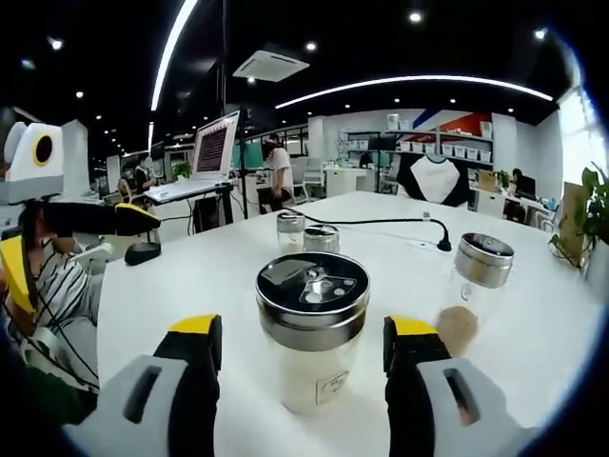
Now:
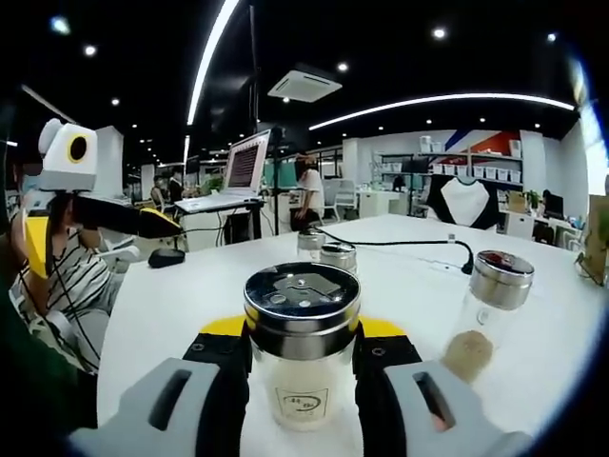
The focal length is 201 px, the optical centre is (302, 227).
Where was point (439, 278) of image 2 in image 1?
[417, 255]
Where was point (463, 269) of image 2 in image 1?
[439, 246]
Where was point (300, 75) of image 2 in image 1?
[267, 55]
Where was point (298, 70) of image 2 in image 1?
[265, 50]
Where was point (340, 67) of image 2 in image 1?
[308, 46]
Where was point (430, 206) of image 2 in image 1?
[400, 183]
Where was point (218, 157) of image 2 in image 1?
[182, 141]
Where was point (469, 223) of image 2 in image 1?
[440, 200]
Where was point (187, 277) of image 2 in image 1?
[167, 271]
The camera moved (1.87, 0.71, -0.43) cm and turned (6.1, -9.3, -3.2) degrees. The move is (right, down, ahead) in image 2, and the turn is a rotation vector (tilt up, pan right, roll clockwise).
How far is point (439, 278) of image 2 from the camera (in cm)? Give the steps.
Same point in image 1: (417, 255)
Lens distortion: too large to triangulate
Estimated depth: about 30.5 cm
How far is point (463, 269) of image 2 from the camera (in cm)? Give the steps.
Same point in image 1: (439, 246)
Lens distortion: too large to triangulate
Estimated depth: about 30.6 cm
